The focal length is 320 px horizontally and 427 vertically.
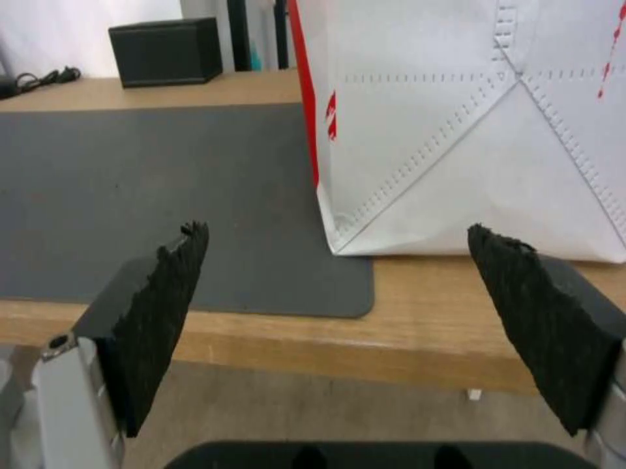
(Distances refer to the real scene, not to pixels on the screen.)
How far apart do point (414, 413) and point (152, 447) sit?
0.88 m

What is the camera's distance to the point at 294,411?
1093 millimetres

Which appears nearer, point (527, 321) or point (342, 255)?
point (527, 321)

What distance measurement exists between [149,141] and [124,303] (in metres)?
0.47

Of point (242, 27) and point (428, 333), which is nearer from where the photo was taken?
point (428, 333)

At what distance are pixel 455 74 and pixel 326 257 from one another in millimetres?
142

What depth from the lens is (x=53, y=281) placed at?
0.27 metres

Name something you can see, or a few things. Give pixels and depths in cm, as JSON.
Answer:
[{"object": "bag", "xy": [469, 129], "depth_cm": 20.4}]

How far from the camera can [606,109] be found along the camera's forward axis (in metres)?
0.19

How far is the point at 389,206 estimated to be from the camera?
23.6cm

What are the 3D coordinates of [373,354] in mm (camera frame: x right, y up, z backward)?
(40, -61, -213)

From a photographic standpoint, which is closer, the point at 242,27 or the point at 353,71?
the point at 353,71

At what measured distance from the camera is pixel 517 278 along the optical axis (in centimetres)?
10.5

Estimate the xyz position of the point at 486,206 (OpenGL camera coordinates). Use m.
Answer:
(0.120, 0.014, -0.221)

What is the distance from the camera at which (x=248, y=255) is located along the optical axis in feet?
0.93

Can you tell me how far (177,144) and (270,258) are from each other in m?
0.28

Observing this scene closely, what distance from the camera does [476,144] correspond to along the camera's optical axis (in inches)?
8.14

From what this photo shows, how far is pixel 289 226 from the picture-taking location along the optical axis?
31.2 centimetres
